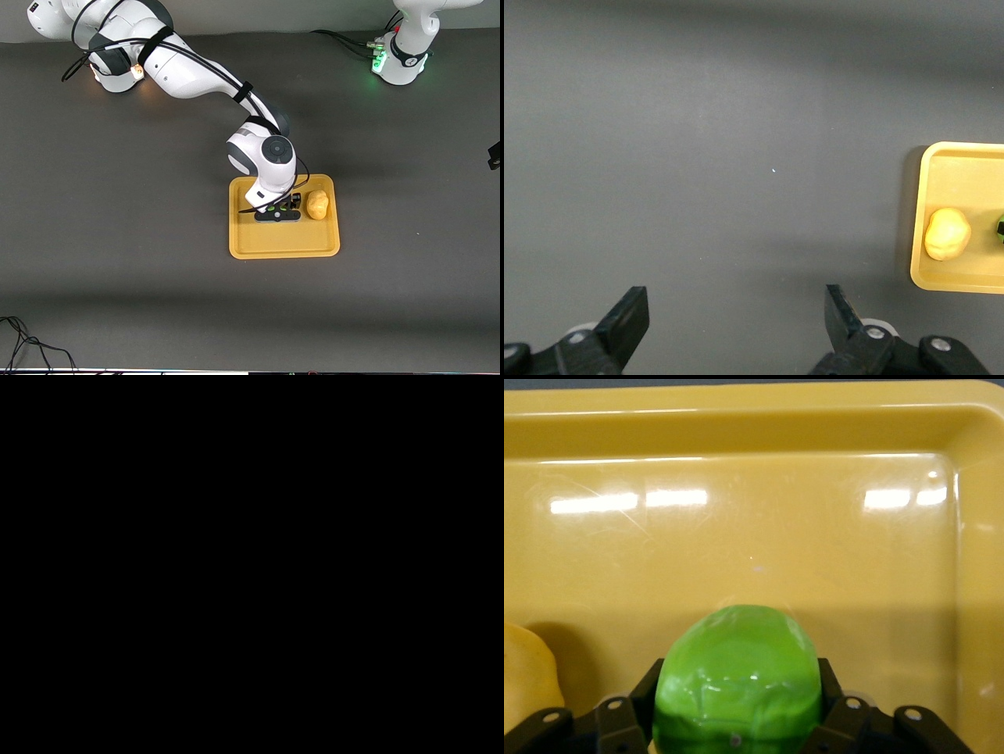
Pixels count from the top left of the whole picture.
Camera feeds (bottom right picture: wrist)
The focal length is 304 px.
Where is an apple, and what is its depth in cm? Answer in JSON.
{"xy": [739, 680], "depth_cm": 10.9}
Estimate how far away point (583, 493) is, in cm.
17.5
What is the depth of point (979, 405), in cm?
14.6
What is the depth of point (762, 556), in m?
0.18
